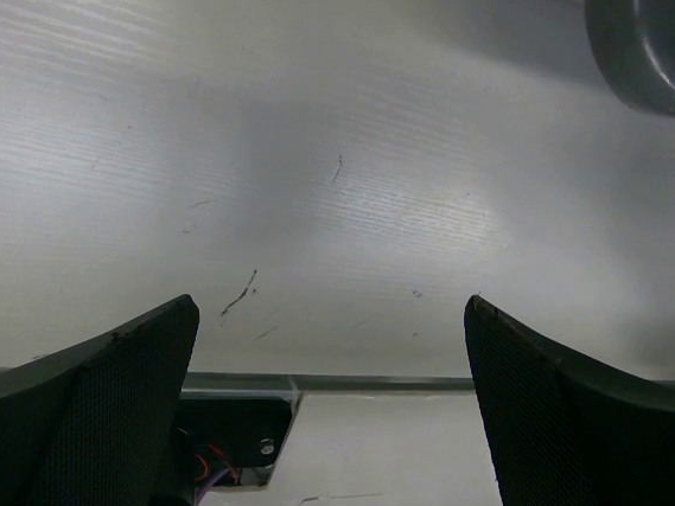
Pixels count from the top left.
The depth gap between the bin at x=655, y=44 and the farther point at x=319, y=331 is 224 mm.
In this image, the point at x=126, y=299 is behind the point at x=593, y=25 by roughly 165 mm.
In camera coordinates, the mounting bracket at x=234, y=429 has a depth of 355 mm.
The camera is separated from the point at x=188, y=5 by 204 mm.
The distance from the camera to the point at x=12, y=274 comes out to 251 mm.
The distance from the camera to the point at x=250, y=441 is 366 mm.
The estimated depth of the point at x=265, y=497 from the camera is 423 mm.
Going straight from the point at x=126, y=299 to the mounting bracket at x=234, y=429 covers 140 mm.
